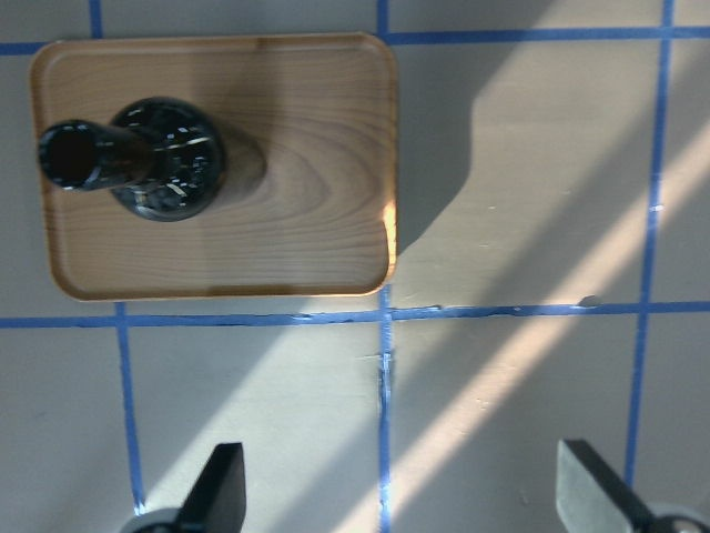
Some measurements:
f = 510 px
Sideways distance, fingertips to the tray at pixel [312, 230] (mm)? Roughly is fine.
53mm to the left
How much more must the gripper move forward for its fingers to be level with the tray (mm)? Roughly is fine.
304mm
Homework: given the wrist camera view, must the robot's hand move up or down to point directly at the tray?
Up
